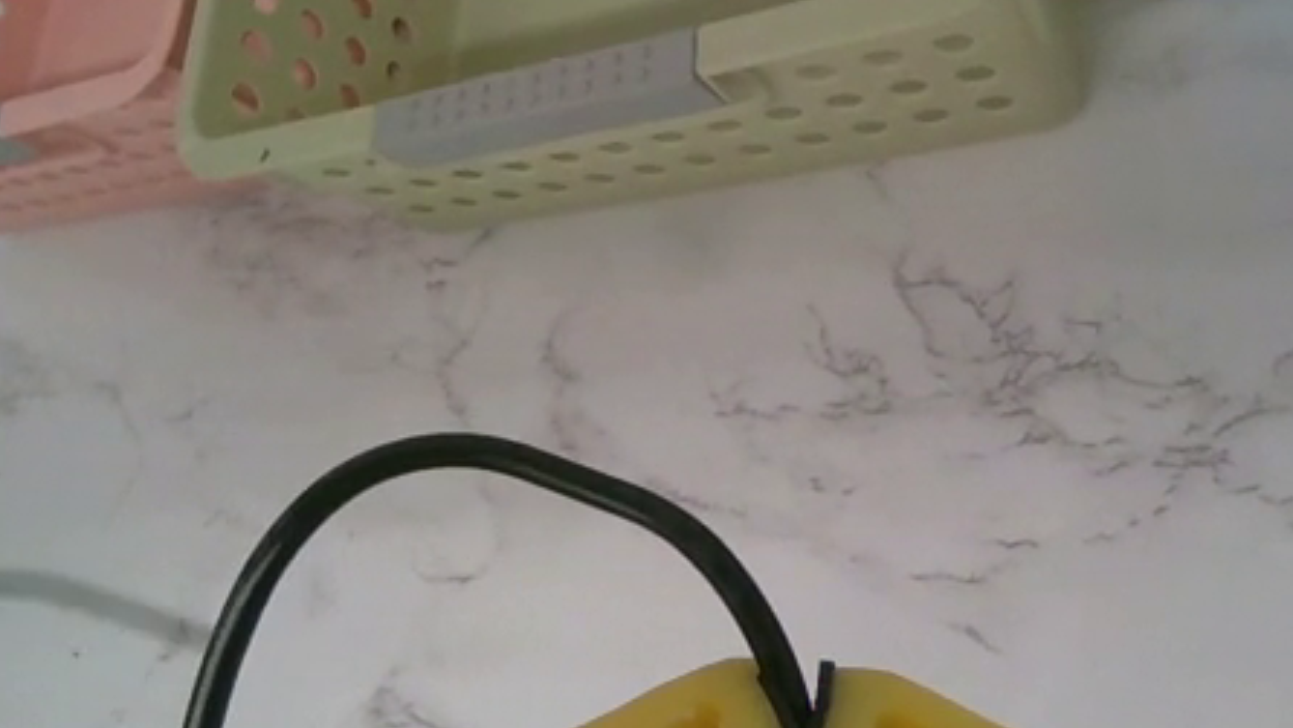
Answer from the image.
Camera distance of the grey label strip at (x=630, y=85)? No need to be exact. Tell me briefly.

The depth of the grey label strip at (x=630, y=85) is 9 inches.

